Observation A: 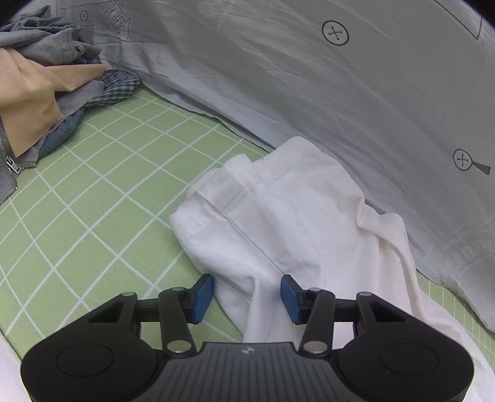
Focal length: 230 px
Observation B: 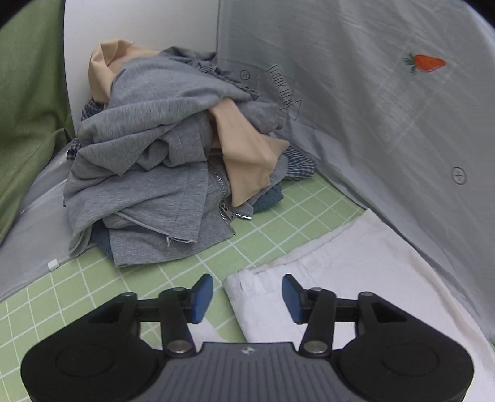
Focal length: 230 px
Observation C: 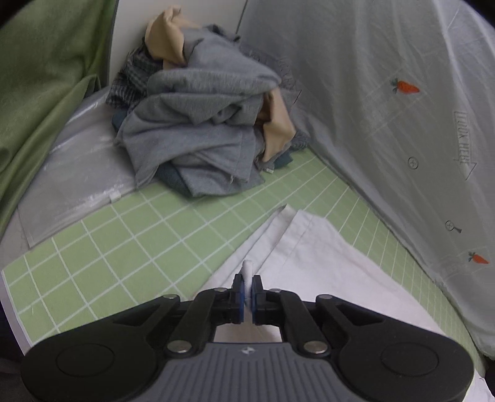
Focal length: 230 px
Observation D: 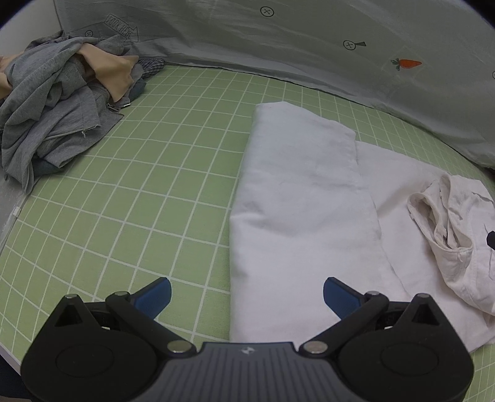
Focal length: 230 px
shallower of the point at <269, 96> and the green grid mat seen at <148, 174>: the green grid mat seen at <148, 174>
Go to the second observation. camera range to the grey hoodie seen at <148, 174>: 246 millimeters
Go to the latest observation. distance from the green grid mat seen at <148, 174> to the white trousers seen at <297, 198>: 190 millimeters
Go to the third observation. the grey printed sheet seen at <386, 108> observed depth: 407 millimeters
